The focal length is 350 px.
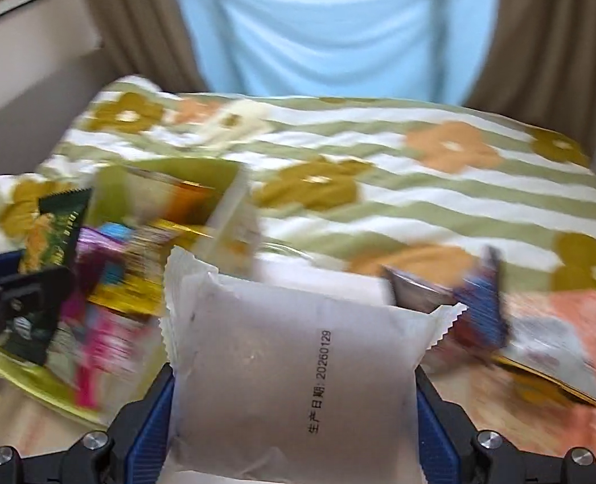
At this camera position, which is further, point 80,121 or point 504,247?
point 80,121

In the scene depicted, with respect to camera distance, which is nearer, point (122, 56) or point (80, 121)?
point (80, 121)

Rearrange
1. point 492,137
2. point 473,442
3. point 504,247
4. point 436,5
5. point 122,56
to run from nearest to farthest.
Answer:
point 473,442 → point 504,247 → point 492,137 → point 436,5 → point 122,56

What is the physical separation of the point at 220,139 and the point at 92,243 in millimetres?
867

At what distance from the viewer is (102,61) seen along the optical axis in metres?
1.31

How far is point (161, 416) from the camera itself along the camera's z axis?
0.294 feet

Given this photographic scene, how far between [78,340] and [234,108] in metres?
1.07

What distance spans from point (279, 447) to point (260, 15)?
1613mm

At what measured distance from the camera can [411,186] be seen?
0.80 metres

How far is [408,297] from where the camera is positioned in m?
0.29

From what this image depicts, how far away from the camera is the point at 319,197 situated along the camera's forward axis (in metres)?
0.81

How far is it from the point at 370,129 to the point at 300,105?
0.939 feet

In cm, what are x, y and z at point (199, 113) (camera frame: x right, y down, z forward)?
(-37.5, -50.6, 125.7)

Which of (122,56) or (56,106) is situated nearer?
(56,106)

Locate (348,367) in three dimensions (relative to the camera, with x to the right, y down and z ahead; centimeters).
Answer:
(1.6, 3.9, 10.4)

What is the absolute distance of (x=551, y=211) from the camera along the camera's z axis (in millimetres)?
682

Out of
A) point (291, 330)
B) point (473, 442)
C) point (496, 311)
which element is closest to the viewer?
point (473, 442)

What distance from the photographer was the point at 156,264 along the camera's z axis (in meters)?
0.29

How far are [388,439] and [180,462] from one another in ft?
0.23

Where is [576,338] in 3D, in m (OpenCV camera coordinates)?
(0.238, 0.073, 0.218)

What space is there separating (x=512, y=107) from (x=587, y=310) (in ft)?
3.59

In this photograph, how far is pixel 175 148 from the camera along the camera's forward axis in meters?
1.10

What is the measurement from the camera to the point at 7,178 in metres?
0.80
